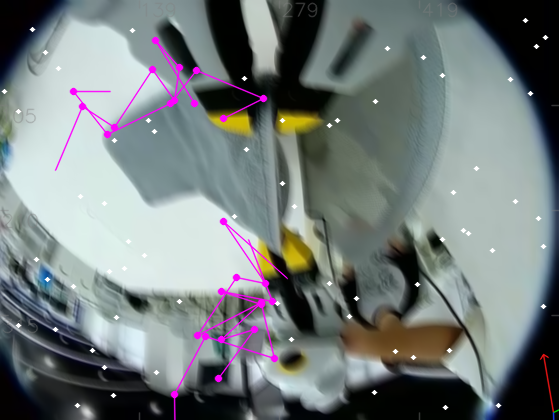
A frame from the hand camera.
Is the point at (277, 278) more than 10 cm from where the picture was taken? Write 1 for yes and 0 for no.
1
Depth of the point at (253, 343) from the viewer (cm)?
85
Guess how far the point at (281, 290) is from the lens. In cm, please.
19
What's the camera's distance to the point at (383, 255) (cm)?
84
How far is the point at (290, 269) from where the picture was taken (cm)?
18
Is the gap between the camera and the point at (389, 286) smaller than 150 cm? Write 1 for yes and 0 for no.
1
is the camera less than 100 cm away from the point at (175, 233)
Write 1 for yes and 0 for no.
1
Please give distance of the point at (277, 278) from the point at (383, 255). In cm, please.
88
